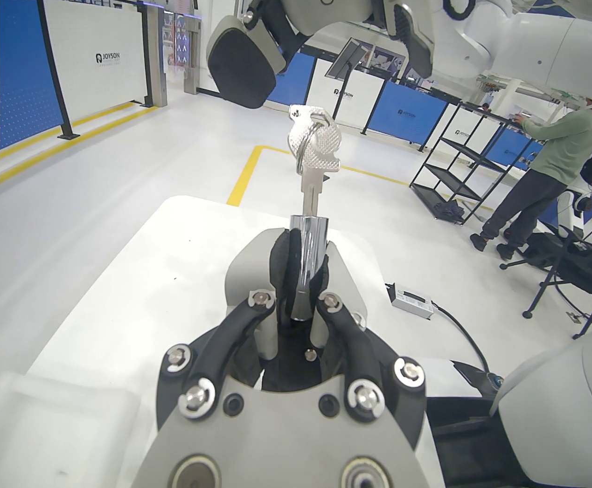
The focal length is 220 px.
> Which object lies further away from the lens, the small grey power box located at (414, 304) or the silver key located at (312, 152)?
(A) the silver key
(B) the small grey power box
B
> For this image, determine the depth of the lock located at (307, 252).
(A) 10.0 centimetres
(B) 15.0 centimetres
A
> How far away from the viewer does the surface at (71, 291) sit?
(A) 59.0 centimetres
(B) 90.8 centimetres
B
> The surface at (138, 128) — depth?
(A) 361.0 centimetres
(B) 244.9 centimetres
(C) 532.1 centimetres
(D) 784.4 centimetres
B
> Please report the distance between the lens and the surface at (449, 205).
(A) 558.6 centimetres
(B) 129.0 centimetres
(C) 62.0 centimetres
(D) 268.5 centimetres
D
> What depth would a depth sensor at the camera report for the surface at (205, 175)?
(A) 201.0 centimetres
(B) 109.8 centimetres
A
